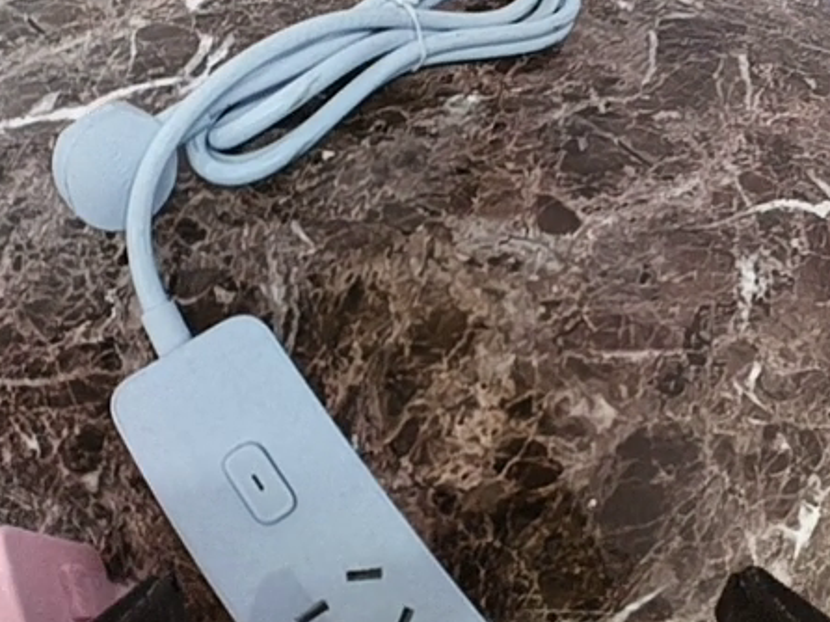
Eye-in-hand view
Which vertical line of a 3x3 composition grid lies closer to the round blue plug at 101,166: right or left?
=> left
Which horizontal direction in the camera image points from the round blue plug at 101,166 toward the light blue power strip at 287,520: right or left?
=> right
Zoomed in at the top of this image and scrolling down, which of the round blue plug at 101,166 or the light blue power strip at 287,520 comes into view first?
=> the round blue plug
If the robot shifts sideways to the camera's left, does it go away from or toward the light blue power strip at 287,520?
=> toward
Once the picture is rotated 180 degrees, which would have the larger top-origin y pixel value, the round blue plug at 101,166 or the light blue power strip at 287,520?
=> the round blue plug
